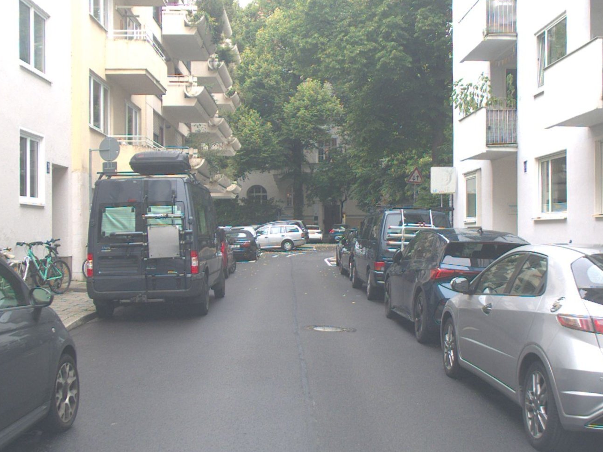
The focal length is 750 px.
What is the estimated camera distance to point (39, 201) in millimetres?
16844

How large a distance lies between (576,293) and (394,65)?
24143mm

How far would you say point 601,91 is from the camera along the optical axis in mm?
11880

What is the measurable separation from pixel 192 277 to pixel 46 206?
5.91 meters

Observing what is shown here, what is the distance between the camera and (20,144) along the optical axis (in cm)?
1556

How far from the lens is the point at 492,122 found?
61.5ft

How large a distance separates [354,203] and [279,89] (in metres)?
14.8

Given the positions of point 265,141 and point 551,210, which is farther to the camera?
point 265,141

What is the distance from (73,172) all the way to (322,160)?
1640 inches

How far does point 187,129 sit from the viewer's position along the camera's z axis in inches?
1472

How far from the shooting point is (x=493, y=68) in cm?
2102

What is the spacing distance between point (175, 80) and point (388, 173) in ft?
93.8

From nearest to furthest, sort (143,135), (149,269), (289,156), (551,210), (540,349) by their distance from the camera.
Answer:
1. (540,349)
2. (149,269)
3. (551,210)
4. (143,135)
5. (289,156)

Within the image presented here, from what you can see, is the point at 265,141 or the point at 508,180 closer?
the point at 508,180

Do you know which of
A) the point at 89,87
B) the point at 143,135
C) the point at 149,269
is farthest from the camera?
the point at 143,135

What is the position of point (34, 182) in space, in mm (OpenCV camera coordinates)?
(-5998, -927, 16932)

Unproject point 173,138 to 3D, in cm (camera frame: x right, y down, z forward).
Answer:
(-566, -368, 3326)

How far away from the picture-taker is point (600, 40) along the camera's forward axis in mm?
11876

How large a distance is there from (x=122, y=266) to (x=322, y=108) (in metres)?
44.6

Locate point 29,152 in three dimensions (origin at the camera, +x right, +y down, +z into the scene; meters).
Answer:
(-5.87, -1.50, 16.28)

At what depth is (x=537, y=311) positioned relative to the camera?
5.67 metres

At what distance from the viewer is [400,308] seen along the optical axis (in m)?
12.3

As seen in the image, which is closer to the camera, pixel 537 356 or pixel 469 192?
pixel 537 356
